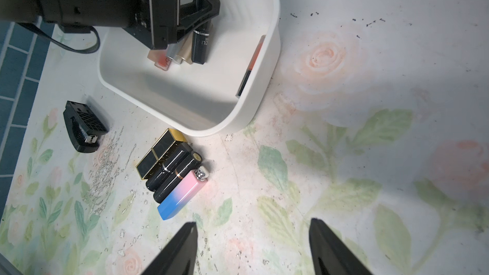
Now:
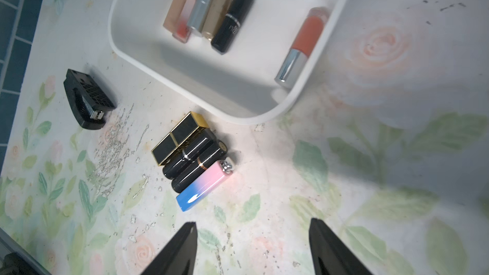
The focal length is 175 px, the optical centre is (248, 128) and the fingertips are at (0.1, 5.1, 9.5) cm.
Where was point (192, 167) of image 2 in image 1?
[171, 178]
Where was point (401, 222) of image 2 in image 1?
[352, 211]
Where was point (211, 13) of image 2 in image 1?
[185, 44]
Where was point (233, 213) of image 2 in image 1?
[209, 218]
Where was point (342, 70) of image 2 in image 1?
[293, 81]
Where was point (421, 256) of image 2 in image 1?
[372, 242]
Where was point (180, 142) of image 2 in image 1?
[160, 156]
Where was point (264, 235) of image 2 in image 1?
[237, 236]
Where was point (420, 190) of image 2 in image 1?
[365, 180]
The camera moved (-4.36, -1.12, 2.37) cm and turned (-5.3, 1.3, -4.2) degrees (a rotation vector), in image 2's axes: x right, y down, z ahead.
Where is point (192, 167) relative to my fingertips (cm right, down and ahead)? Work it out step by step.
Same point in image 1: (171, 178)
Lens distortion: small
With the camera's turn undone = (171, 178) rotated by (5.3, -1.3, 4.2) degrees = (165, 156)
Parallax in x = 165 - 192 = -27 px
Pixels from centre = 165 - 248 = -83 px
Depth = (focal length * move right - pixels from centre * move ahead) / parallax = (175 * (-4.36) - (-83) * 2.37) / (-27) = (-763 - (-196.71)) / (-27) = -566.29 / (-27) = 21.0 cm
Right of the camera ≈ -6.7 cm
Down from the camera ≈ 4.4 cm
From the fingertips = (right, down, depth) - fingertips = (-6.7, 4.4, 21.0) - (0.1, 5.1, 9.5) = (-6.8, -0.7, 11.5) cm
Between the fingers? no
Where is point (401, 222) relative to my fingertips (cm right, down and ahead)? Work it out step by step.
Same point in image 1: (352, 211)
Lens distortion: small
With the camera's turn undone = (352, 211) rotated by (5.3, -1.3, 4.2) degrees = (337, 198)
Parallax in x = 337 - 401 = -64 px
Pixels from centre = 337 - 248 = 89 px
Depth = (focal length * move right - pixels from centre * move ahead) / parallax = (175 * (-4.36) - 89 * 2.37) / (-64) = (-763 - 210.93) / (-64) = -973.93 / (-64) = 15.2 cm
Right of the camera ≈ 13.3 cm
Down from the camera ≈ 7.7 cm
From the fingertips = (right, down, depth) - fingertips = (13.3, 7.7, 15.2) - (0.1, 5.1, 9.5) = (13.2, 2.6, 5.7) cm
Between the fingers? no
